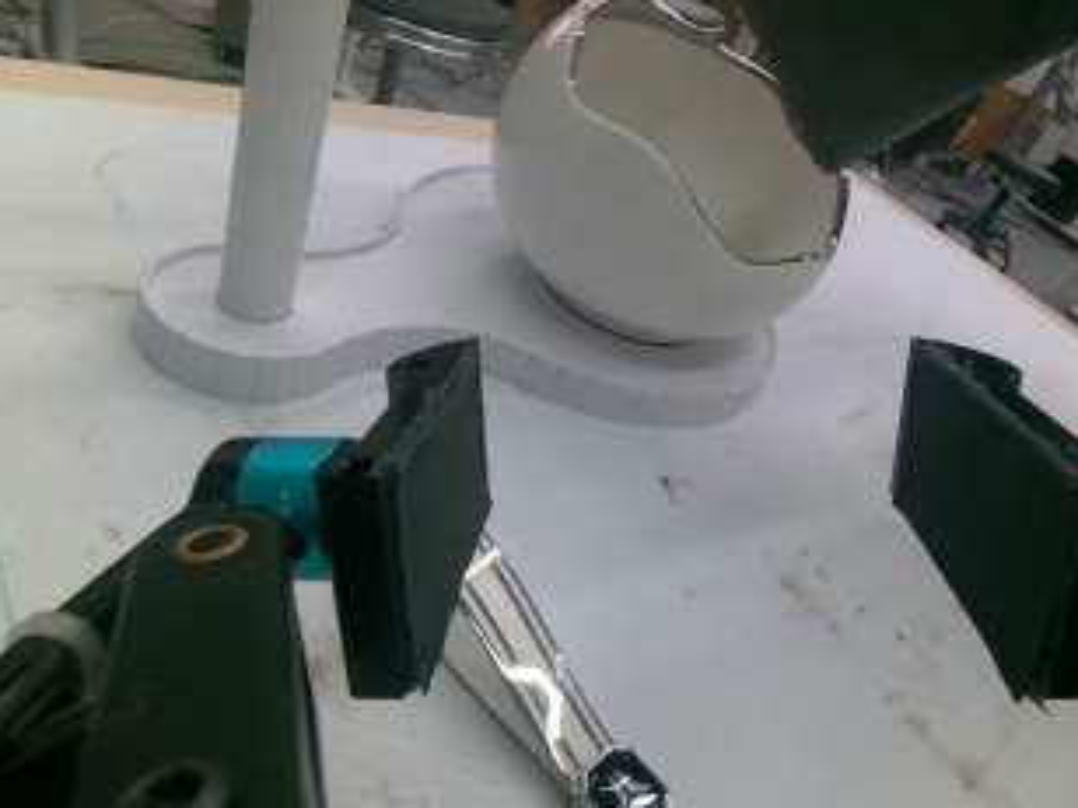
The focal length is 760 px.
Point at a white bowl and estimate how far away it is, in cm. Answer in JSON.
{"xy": [670, 204], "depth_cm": 23.0}
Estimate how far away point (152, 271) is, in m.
0.213
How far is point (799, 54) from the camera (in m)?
0.228
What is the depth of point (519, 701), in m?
0.161
